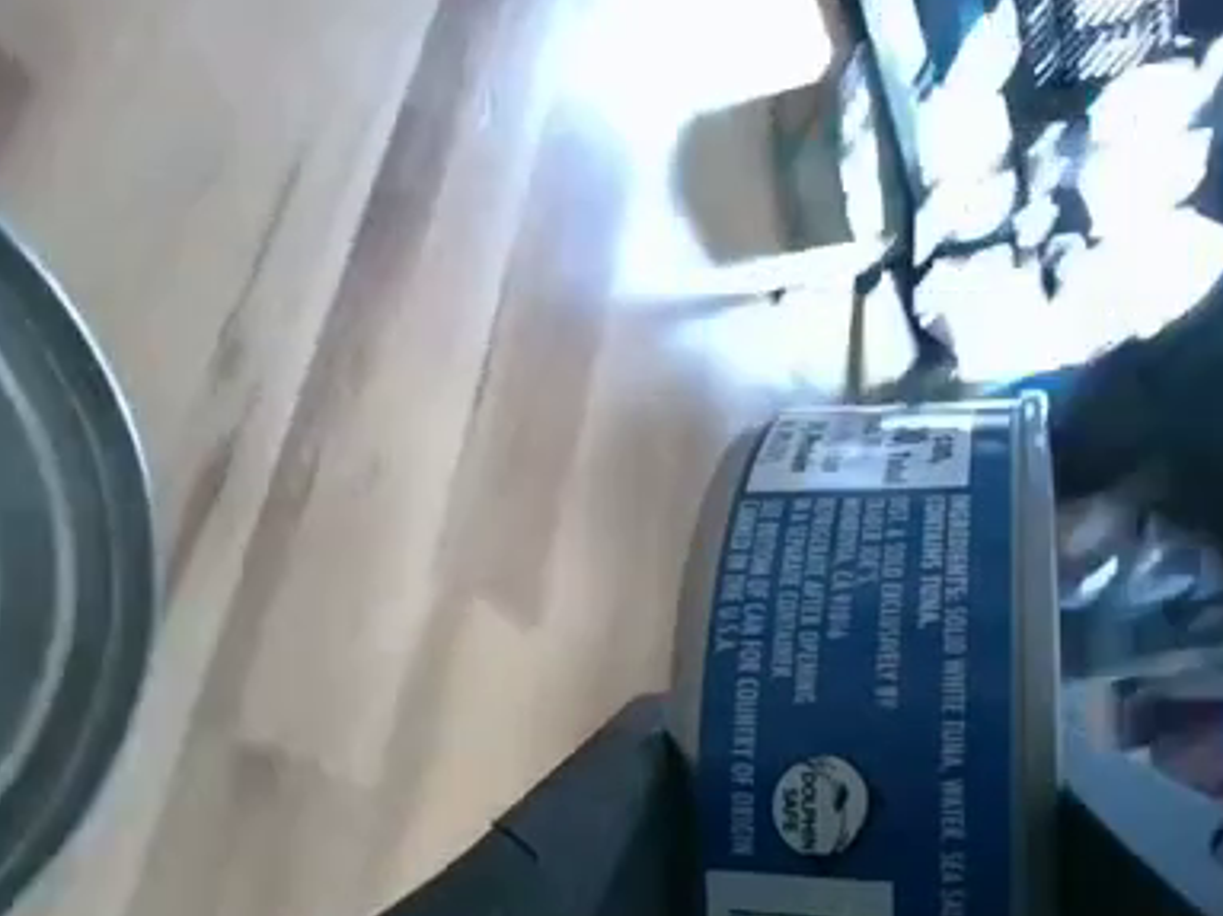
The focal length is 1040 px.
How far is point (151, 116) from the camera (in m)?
0.16
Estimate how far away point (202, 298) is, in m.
0.17
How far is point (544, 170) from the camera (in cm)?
27.2
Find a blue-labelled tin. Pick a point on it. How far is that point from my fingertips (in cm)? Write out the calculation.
Where the fingertips would meet: at (849, 743), depth ≈ 10.9 cm
Blue-labelled tin: at (873, 738), depth ≈ 8.0 cm
Ahead = object depth - fingertip depth = 8.0 - 10.9 = -2.9 cm
Right of the fingertips ≈ -0.1 cm
Down from the fingertips ≈ -0.5 cm
Distance = √(ahead² + right² + down²) = √((-2.9)² + (-0.1)² + (-0.5)²) = 2.9 cm
